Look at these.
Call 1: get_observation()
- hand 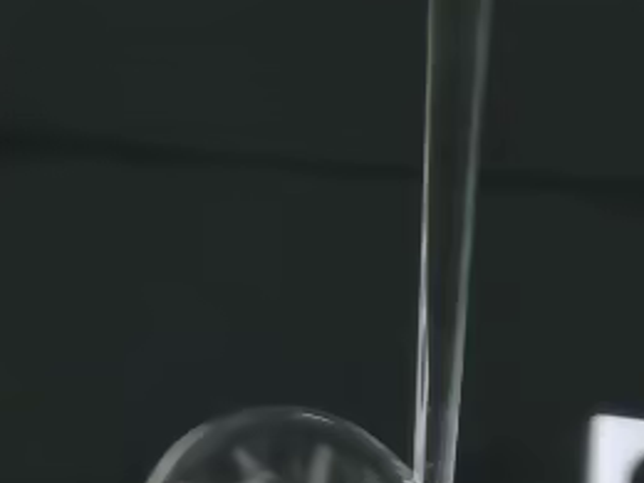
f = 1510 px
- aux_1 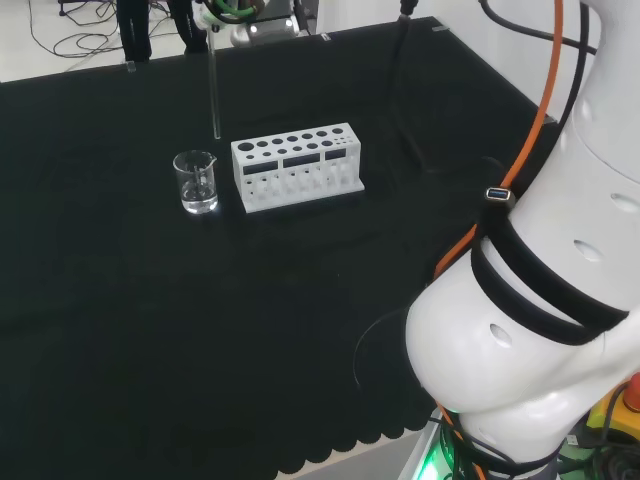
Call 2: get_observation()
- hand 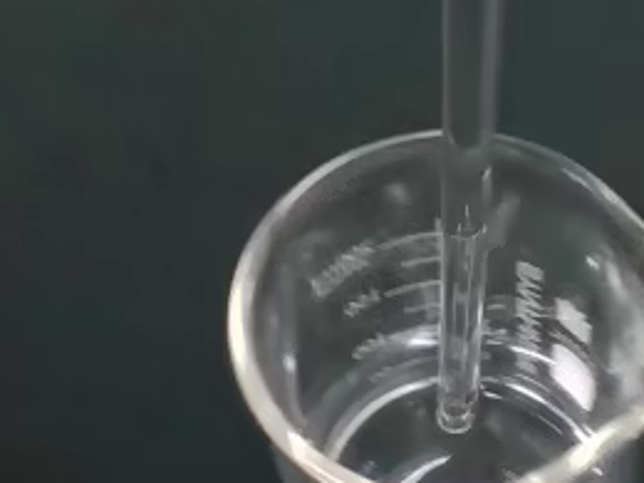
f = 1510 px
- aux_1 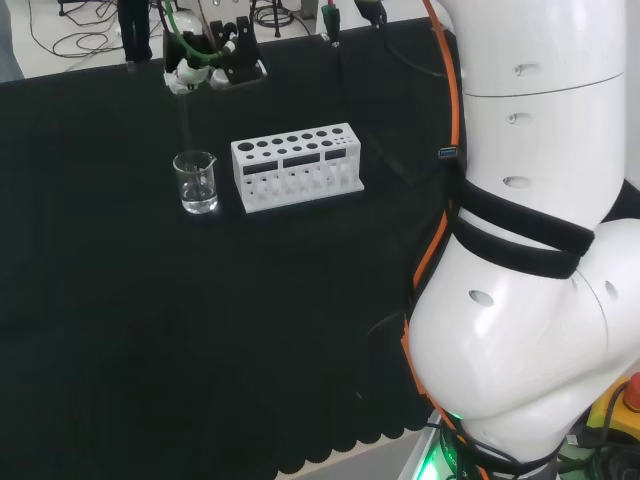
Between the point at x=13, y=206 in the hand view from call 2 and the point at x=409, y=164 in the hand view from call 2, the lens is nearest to the point at x=409, y=164 in the hand view from call 2.
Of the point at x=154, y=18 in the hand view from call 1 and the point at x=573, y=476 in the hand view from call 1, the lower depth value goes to the point at x=573, y=476 in the hand view from call 1.
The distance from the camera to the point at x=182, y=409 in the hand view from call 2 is 13.2 inches.
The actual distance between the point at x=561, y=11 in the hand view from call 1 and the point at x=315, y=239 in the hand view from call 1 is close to 7.0 inches.
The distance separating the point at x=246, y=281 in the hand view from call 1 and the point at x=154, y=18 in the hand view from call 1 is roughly 6.8 inches.
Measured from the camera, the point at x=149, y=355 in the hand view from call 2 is 13.5 inches away.
